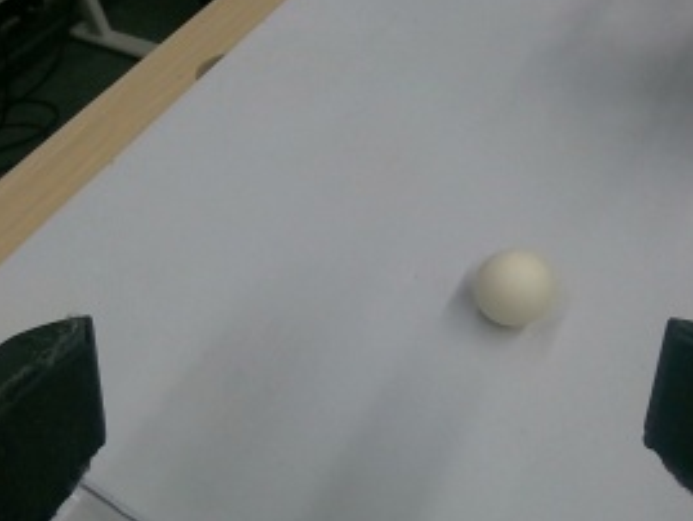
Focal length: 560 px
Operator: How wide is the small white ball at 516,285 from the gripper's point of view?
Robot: Something like 0.038 m.
